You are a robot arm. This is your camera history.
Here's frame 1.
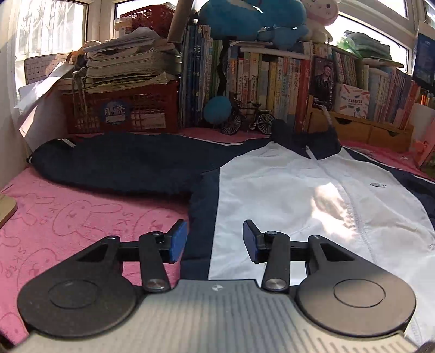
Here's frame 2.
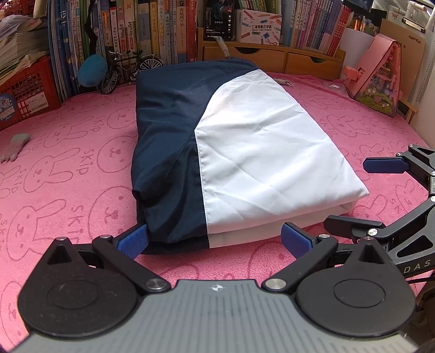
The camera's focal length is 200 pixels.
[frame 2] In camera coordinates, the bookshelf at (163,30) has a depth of 38 cm.
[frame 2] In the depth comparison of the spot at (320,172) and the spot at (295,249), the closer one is the spot at (295,249).
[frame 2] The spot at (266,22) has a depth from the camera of 39 cm.
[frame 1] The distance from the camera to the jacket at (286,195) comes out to 25 cm.
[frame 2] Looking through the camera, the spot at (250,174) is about 17 cm away.
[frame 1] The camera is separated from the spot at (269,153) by 38 cm.
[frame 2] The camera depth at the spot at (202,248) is 15 cm.
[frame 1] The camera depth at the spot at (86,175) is 29 cm.
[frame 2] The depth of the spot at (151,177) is 14 cm.
